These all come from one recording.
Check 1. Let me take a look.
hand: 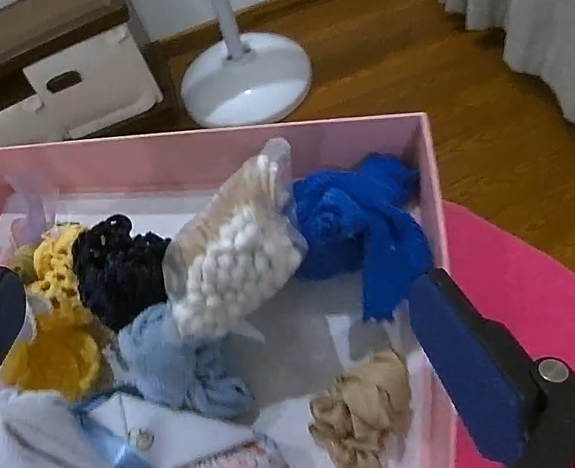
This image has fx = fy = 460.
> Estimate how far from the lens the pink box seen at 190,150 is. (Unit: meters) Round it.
about 0.26 m
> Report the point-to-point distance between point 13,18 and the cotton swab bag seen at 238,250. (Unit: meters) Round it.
about 1.37 m
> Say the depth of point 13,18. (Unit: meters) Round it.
about 1.09 m
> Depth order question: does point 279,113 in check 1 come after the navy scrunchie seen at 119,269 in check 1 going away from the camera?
yes
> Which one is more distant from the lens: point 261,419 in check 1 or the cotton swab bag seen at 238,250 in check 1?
point 261,419 in check 1
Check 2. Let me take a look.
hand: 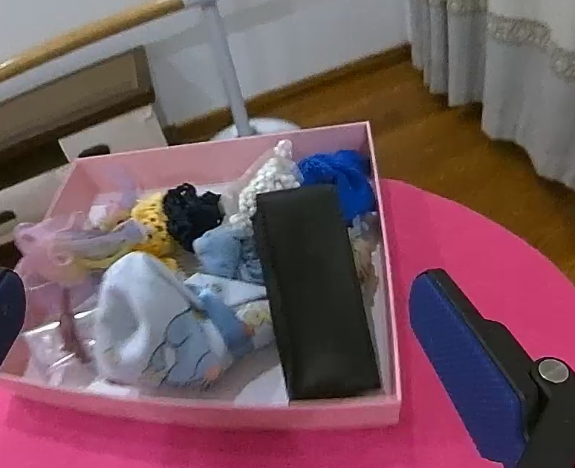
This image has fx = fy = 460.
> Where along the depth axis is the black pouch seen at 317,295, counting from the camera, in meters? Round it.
about 0.31 m
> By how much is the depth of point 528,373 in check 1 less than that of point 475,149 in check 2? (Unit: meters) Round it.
1.49 m
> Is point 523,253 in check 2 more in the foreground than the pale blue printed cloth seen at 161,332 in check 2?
no
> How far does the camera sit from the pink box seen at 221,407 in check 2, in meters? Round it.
about 0.27 m
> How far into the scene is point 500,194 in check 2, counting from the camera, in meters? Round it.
about 1.41 m
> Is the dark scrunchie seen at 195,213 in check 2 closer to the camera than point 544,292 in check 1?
no
